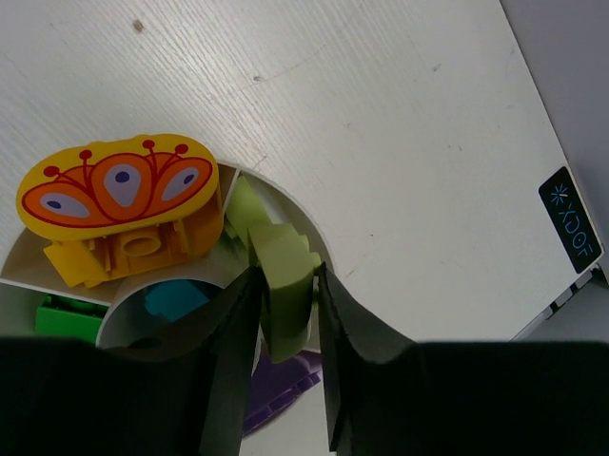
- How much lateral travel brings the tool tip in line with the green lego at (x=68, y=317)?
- left by 104 millimetres
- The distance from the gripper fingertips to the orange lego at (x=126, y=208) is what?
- about 64 millimetres
